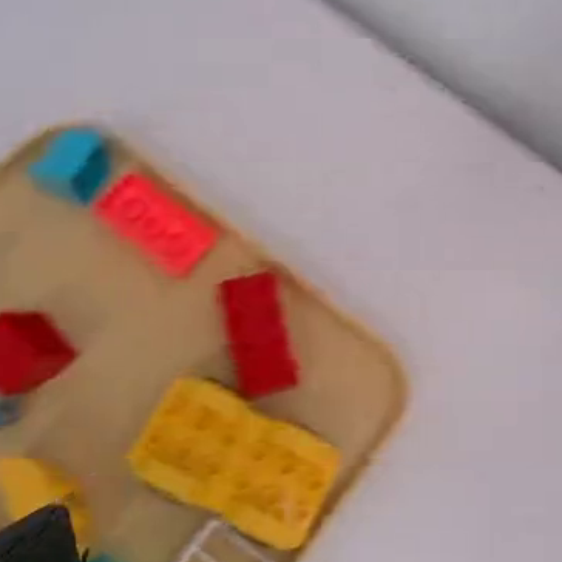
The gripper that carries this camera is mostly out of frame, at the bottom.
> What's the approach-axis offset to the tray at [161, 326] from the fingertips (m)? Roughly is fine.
0.23 m
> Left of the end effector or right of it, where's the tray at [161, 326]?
left
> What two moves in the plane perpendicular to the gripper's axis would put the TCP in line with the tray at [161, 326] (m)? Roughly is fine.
left 0.11 m / down 0.08 m
